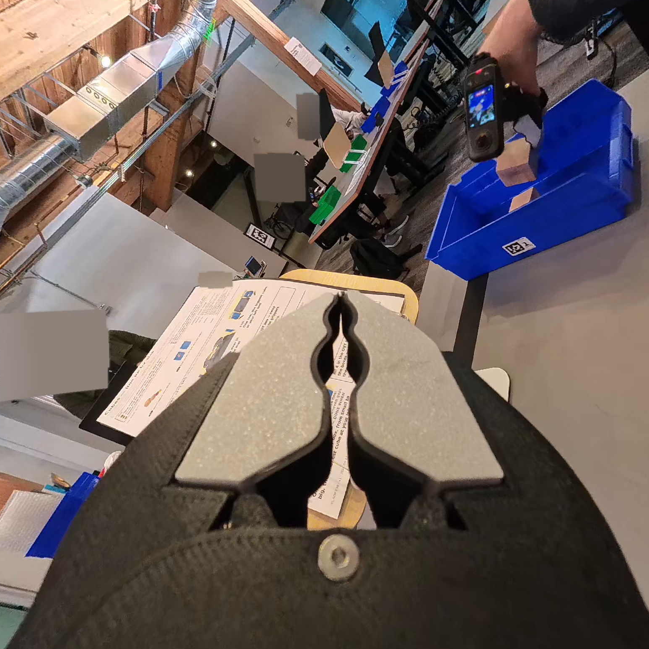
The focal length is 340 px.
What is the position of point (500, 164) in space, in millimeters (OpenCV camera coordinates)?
(297, -271, 554)

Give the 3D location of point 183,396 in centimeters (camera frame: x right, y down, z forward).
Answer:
(-3.4, 1.7, 8.3)

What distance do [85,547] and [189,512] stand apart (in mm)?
15

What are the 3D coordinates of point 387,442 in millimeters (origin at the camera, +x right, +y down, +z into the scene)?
(13, 24, 69)

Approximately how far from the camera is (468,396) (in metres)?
0.079

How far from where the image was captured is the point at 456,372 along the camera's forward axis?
86 millimetres

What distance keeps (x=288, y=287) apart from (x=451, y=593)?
19.81 inches

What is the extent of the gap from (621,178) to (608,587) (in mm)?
540

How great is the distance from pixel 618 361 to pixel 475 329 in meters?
0.227

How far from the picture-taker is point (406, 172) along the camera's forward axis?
3.233 m

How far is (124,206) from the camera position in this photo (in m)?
4.528

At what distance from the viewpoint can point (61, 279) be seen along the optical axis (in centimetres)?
399.6

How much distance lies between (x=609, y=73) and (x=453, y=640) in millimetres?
2688

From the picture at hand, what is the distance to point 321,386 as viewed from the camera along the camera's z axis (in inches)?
3.29

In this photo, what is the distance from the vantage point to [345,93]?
4.141m

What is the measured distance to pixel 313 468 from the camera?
0.071 metres

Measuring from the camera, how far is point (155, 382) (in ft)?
1.753

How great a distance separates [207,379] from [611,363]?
43.7 cm
